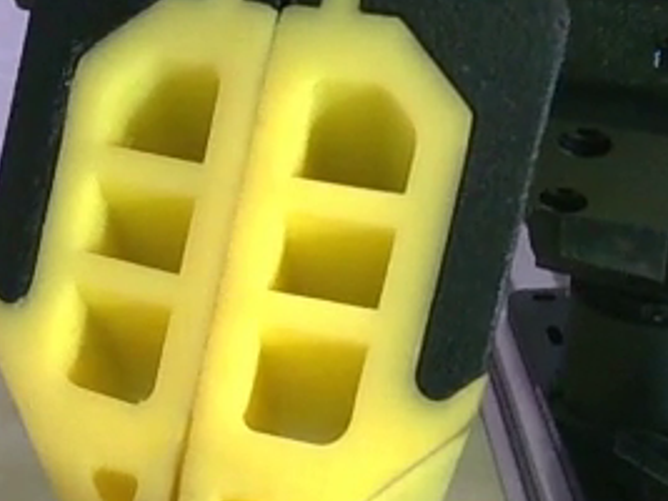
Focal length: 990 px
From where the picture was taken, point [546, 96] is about 0.096m away.
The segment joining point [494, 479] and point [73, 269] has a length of 0.340m.
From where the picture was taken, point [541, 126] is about 0.096m away.
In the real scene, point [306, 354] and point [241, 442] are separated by 0.011m, point to point.
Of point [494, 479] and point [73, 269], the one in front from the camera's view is point [73, 269].
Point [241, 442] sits 0.094m from the camera.
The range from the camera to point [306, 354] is 0.097m.
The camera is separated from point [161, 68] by 0.102m.
